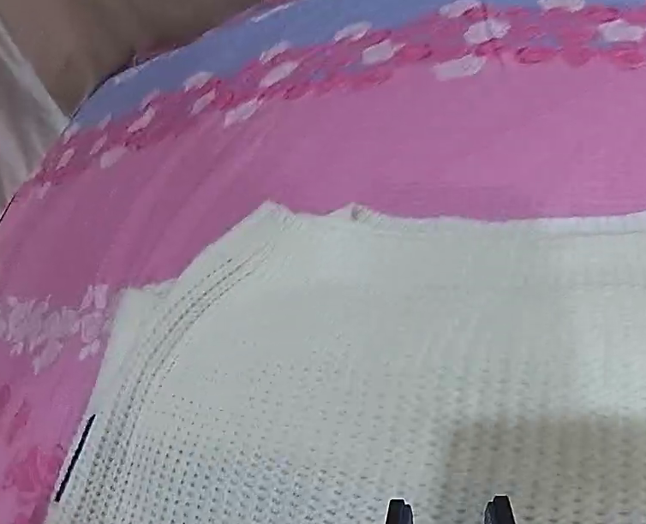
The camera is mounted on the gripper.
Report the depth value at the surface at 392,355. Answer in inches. Its depth is about 9.1 in.
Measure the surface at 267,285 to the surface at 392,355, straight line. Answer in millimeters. 99 mm or so.
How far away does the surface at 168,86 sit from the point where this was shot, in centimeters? Roughly 65.4 cm from the viewpoint.
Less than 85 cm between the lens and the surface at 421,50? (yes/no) yes
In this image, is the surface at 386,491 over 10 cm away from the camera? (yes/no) yes
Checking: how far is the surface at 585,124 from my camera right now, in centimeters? Depth: 28.7 cm.
